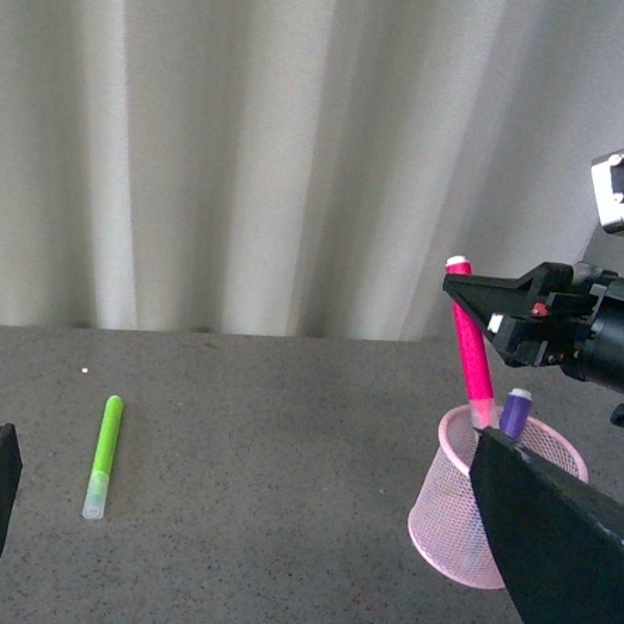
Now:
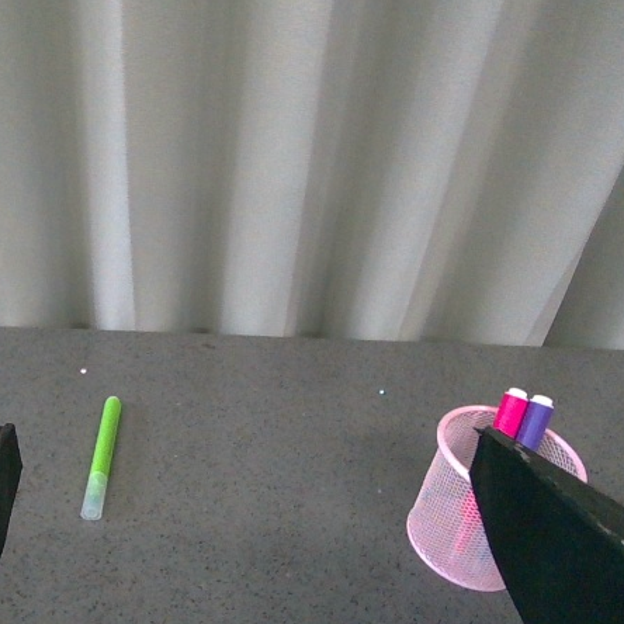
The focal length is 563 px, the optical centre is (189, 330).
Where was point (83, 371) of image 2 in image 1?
[84, 370]
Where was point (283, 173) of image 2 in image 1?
[285, 172]
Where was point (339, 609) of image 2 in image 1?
[341, 609]
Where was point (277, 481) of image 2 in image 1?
[279, 480]
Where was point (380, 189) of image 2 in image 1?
[382, 188]
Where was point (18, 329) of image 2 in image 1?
[20, 328]
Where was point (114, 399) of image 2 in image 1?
[116, 399]
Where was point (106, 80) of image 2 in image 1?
[108, 79]
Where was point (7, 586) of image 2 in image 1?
[9, 586]
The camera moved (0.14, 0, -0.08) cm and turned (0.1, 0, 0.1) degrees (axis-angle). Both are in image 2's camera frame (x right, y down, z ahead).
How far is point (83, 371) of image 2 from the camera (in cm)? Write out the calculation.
In image 1: (84, 370)
Lens distortion: small
With the camera's turn undone = (84, 370) rotated by (-0.1, 0, -0.1) degrees = (84, 371)
Shift in x = 84 - 83 = 1 px, too small to triangulate
Estimated depth: about 58.4 cm
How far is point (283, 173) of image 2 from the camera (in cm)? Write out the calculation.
In image 1: (285, 172)
Lens distortion: small
With the camera's turn undone = (285, 172) rotated by (-0.1, 0, -0.1) degrees = (285, 173)
Shift in x = 285 - 283 = 2 px, too small to triangulate
Estimated depth: about 55.5 cm
